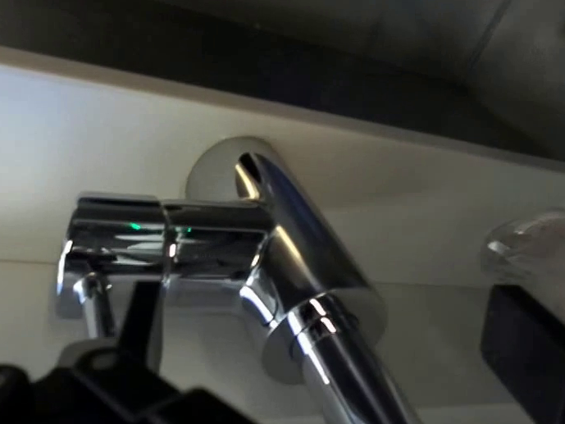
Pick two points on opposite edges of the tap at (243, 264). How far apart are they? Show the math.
Physical size: about 12.2 cm
Opposite edges: (78, 201), (385, 319)
Size in the image = sqrt((385 - 78)^2 + (319 - 201)^2) = 329 px
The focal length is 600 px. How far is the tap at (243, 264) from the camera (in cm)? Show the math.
Distance from the camera = focal length * physical size / size in the image = 600 * 12.2 / 329 = 22.2 cm
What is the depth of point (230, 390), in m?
0.272
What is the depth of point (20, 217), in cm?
27.2
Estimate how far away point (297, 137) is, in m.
0.297
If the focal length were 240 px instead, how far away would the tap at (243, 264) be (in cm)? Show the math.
Distance from the camera = focal length * physical size / size in the image = 240 * 12.2 / 329 = 8.9 cm
